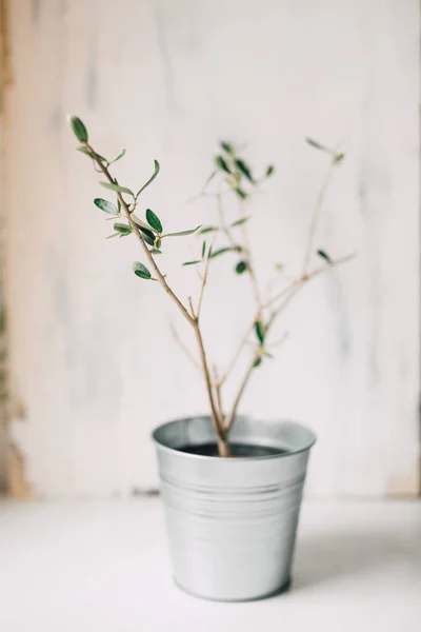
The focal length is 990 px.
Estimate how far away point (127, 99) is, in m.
0.94
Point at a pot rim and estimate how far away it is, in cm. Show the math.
Location: (236, 459)
Opposite edges: (152, 438), (316, 440)
Apparent span = √((316 − 152)² + (440 − 438)²) = 164 px
True span ≈ 13.0 cm
Depth = focal length × true span ÷ apparent span = 990 × 13.0 ÷ 164 = 78.5 cm
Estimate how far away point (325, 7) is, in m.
0.93
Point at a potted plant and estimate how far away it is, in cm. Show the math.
Location: (222, 446)
Opposite edges: (222, 142), (243, 597)
Apparent span = √((243 − 222)² + (597 − 142)²) = 455 px
True span ≈ 35.6 cm
Depth = focal length × true span ÷ apparent span = 990 × 35.6 ÷ 455 = 77.5 cm
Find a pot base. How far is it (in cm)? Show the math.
Location: (237, 600)
Opposite edges: (177, 587), (287, 591)
Apparent span = √((287 − 177)² + (591 − 587)²) = 110 px
True span ≈ 8.9 cm
Depth = focal length × true span ÷ apparent span = 990 × 8.9 ÷ 110 = 80.1 cm
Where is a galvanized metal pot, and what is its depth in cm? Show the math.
Location: (233, 508)
Opposite edges: (231, 600), (239, 417)
Apparent span = √((239 − 231)² + (600 − 417)²) = 183 px
True span ≈ 14.3 cm
Depth = focal length × true span ÷ apparent span = 990 × 14.3 ÷ 183 = 77.4 cm
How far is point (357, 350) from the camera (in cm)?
96.6
